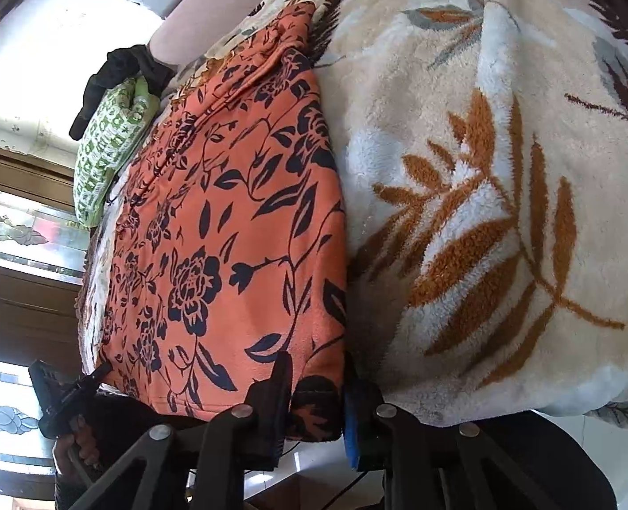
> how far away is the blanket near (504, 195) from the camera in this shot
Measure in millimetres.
81
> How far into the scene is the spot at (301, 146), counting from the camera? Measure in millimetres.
165
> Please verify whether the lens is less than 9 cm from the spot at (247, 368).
Nope.
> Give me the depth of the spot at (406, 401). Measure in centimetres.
9.9
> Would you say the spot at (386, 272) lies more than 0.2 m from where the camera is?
Nope.
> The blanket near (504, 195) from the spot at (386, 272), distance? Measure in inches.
2.4
